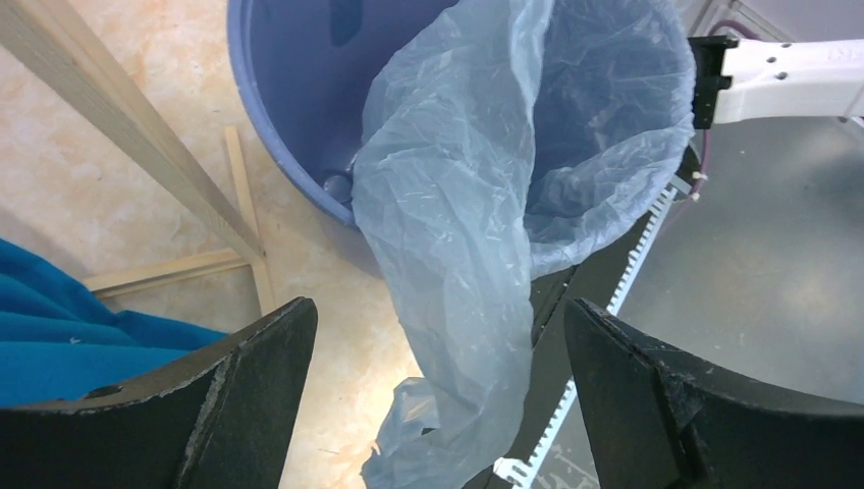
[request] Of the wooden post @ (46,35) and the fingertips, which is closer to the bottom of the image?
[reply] The fingertips
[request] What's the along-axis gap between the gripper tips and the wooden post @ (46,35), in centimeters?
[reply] 3.3
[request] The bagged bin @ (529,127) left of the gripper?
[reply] Nope
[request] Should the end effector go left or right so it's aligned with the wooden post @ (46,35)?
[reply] left
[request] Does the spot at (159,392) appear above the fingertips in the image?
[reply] Nope
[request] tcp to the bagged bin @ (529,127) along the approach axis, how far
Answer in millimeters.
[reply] 67
